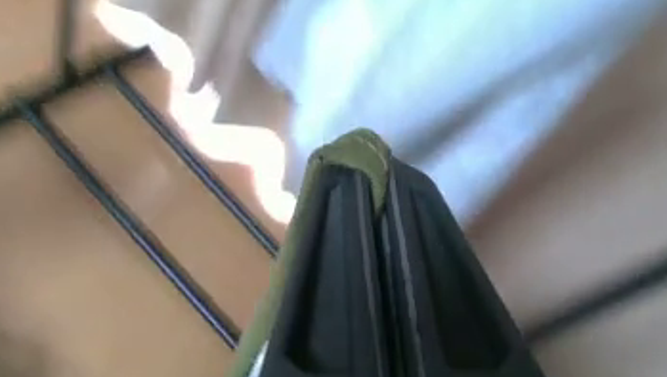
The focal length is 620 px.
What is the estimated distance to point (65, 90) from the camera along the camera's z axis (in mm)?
1040

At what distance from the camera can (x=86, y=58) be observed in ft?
3.55

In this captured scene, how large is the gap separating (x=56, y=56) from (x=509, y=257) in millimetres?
818

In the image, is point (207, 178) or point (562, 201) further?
point (207, 178)

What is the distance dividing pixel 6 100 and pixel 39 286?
12.71 inches

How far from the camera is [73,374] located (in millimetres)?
838

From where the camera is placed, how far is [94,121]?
1.03 m

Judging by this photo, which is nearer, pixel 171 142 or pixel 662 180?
pixel 662 180

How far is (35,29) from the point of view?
1.08 metres

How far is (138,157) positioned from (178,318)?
28.2cm

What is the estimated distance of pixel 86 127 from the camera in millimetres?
1024

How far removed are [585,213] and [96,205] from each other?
71.0cm

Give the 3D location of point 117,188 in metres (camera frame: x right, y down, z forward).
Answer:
(-0.347, 0.000, 0.992)

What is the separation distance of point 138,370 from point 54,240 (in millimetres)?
233

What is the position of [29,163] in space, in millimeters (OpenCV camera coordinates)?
(-474, -39, 961)

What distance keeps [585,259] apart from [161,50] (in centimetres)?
76.4

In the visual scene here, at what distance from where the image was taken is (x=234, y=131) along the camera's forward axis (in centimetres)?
110.3

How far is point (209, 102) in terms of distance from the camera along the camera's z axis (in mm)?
1098

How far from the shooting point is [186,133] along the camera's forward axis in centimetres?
107.7

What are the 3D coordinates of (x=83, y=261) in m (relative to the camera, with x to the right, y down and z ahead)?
(-0.374, 0.109, 0.918)

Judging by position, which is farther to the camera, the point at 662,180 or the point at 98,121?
the point at 98,121
